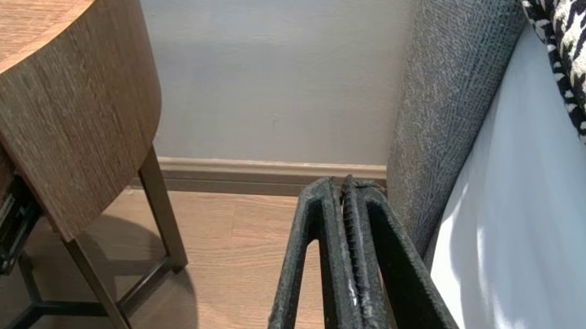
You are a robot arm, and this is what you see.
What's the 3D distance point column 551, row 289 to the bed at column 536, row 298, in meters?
~0.017 meters.
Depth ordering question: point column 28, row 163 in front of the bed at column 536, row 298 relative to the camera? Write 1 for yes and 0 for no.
0
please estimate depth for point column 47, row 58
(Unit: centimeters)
~30.2 centimeters.
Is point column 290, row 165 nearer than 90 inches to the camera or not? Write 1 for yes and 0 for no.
1
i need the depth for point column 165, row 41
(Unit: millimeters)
~749 millimeters.
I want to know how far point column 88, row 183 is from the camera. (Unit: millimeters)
~371 millimeters.
